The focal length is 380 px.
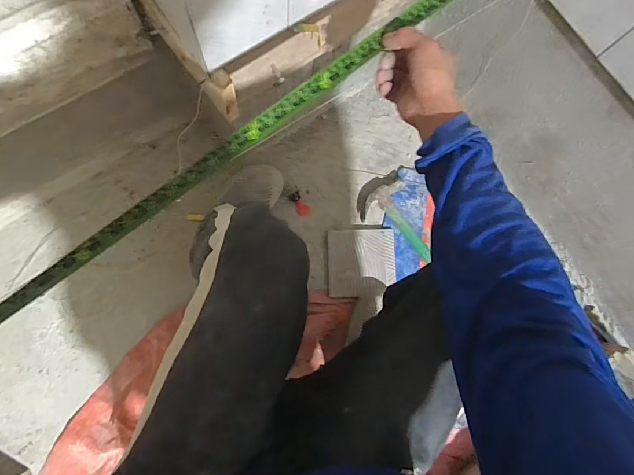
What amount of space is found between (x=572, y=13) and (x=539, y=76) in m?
0.13

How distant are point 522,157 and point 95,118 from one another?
89.5 centimetres

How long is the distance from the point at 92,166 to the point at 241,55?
1.755 feet

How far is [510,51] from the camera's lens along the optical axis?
69.0 centimetres

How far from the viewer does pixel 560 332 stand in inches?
12.07

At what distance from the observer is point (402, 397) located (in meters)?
0.43

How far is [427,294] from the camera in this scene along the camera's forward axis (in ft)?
1.46

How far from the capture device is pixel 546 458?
0.28 meters

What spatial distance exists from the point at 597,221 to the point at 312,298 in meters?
0.59

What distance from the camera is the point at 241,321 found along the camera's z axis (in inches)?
14.76

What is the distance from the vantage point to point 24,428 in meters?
0.76

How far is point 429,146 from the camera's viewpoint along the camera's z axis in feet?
1.34

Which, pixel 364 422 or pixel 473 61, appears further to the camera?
pixel 473 61

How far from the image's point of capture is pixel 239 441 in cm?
39.7

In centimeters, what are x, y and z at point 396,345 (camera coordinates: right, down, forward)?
(9.4, 12.8, 44.8)

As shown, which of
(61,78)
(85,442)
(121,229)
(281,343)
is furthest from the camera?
(85,442)

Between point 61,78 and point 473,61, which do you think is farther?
point 473,61

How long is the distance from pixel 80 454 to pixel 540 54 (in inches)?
44.26

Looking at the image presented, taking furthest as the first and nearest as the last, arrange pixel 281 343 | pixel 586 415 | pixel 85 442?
pixel 85 442 > pixel 281 343 > pixel 586 415

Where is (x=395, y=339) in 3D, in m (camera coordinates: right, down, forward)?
(0.093, 0.122, 0.452)

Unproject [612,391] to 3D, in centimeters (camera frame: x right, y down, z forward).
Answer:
(21.0, 11.0, 27.0)

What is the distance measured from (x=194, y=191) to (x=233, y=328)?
55.9 cm

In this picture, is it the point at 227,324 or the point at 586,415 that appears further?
the point at 227,324
